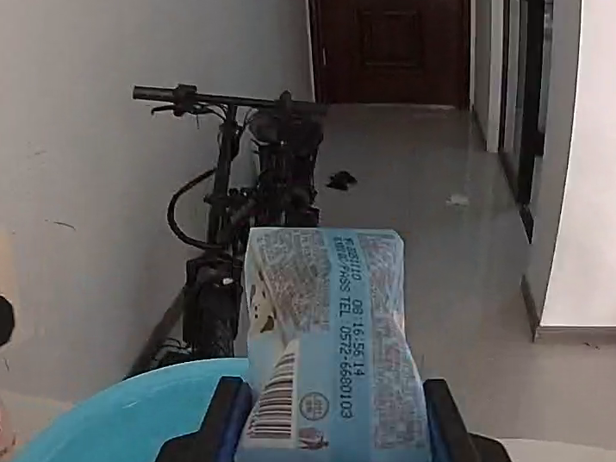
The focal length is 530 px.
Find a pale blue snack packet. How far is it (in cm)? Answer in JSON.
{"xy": [336, 434], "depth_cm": 9.7}
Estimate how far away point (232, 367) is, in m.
0.329
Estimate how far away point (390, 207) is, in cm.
255.8
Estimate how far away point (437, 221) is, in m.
2.394
